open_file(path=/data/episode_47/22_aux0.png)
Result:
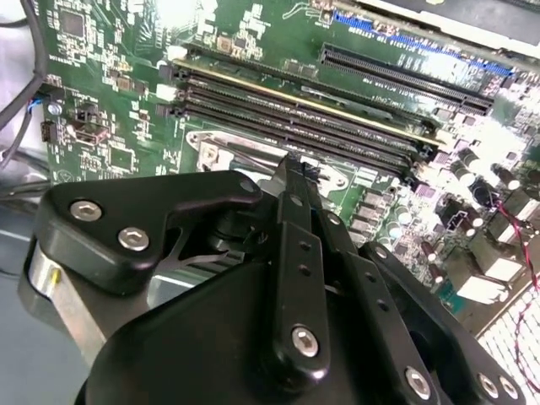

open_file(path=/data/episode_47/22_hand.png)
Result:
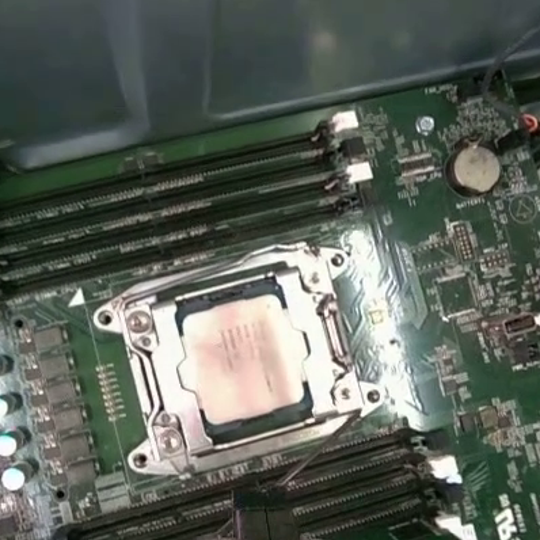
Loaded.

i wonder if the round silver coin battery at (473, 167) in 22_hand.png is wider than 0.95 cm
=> yes
